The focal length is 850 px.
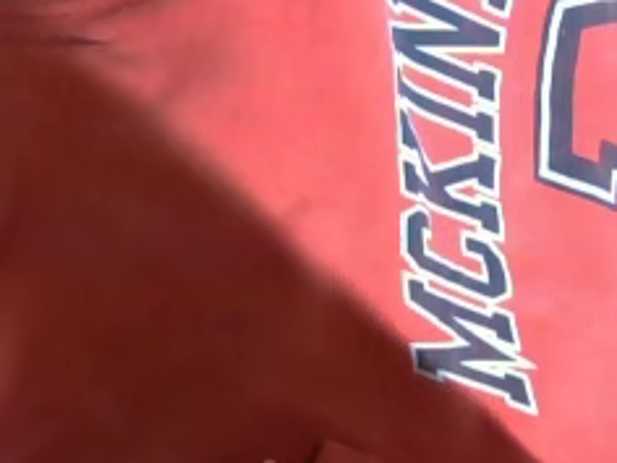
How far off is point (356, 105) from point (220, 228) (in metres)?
0.053

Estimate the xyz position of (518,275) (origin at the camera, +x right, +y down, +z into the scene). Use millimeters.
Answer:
(62, 14, 271)

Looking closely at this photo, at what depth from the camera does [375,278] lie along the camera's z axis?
0.251 meters

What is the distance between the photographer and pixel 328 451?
0.246 meters

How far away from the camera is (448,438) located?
0.264 meters

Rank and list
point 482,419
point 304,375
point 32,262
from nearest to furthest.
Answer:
1. point 32,262
2. point 304,375
3. point 482,419

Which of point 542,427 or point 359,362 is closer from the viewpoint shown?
point 359,362

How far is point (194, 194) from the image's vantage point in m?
0.229

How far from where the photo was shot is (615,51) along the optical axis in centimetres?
28.3

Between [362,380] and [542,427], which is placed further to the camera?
[542,427]

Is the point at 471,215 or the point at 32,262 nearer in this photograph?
the point at 32,262

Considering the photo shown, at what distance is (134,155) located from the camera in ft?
0.727

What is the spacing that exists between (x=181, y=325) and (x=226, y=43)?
77mm

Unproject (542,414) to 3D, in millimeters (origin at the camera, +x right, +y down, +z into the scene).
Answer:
(71, 57, 276)

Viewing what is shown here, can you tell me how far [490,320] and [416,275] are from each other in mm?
29

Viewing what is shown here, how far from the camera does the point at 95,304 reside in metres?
0.220

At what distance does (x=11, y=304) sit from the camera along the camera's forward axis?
211mm

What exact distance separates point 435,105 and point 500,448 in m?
0.107

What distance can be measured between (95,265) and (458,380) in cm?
11.5

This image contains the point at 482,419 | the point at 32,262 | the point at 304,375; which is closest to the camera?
the point at 32,262

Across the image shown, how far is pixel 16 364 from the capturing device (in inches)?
8.33

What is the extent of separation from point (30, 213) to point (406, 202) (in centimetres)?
10.8

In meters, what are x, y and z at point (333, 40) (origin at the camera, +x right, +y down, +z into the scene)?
(0.006, -0.052, 0.242)
